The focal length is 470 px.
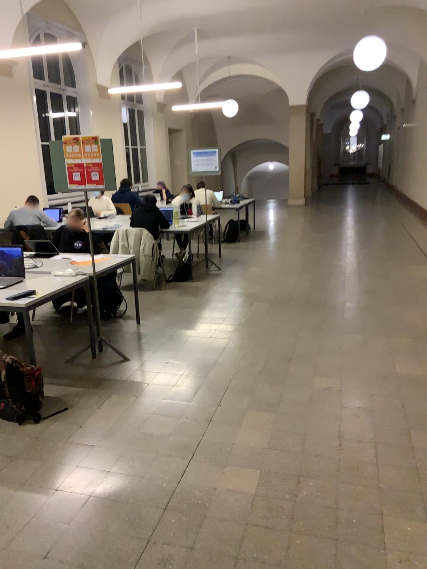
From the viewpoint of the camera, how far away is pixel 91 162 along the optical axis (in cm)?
380

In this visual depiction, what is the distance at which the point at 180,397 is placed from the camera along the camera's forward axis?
11.0 ft

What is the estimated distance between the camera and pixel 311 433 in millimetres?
2855

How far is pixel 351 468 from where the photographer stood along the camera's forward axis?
8.27ft

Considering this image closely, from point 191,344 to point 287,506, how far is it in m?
2.18

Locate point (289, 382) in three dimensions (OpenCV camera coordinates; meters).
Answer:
(0.57, 0.78, 3.52)

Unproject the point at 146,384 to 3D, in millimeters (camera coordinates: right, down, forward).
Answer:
(-498, 806, 3568)

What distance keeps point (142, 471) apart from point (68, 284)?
5.58 ft

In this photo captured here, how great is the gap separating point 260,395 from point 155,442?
875 mm

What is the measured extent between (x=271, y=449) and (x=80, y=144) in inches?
106

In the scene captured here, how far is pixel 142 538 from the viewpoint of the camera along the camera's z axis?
2.10 meters

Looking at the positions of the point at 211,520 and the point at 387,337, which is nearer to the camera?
the point at 211,520

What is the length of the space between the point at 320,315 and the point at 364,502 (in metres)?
2.76

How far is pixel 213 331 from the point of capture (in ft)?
15.1

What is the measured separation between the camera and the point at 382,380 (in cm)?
352

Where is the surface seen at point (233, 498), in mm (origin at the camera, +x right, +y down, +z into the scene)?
(104, 1086, 2328)

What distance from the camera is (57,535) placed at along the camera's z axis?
212cm

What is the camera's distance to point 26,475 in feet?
8.32

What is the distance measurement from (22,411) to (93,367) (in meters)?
0.85
